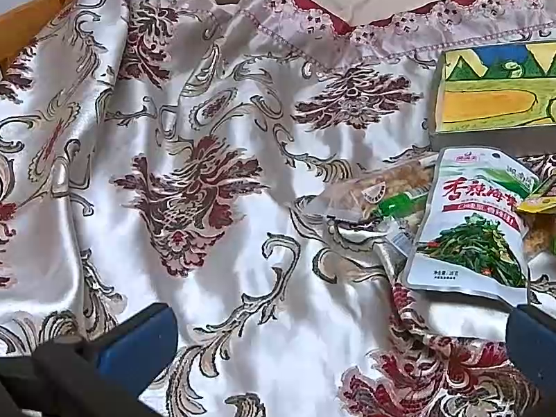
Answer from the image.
Input: camera fixed. does the white seaweed packet move left or right to get centred horizontally?
Options: left | right
Output: left
Input: Can you tell me if the white seaweed packet is narrow enough for a gripper that opens to 4 cm?
Options: No | Yes
Output: No
